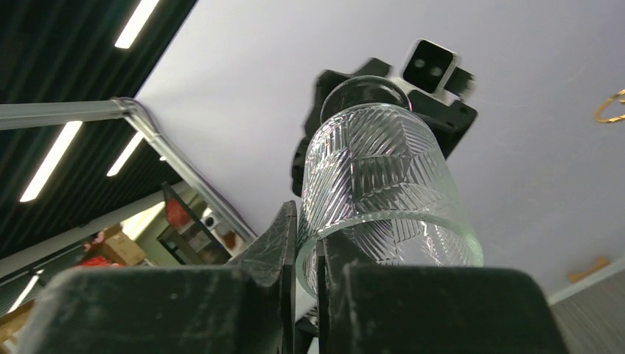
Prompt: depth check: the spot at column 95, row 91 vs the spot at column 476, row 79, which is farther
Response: The spot at column 95, row 91 is the more distant one.

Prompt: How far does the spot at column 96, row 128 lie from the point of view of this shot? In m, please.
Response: 2.75 m.

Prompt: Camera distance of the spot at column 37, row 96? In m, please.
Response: It's about 1.96 m away.

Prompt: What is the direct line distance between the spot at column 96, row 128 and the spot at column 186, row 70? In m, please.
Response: It's about 2.59 m.

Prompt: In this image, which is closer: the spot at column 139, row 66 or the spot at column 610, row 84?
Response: The spot at column 610, row 84 is nearer.

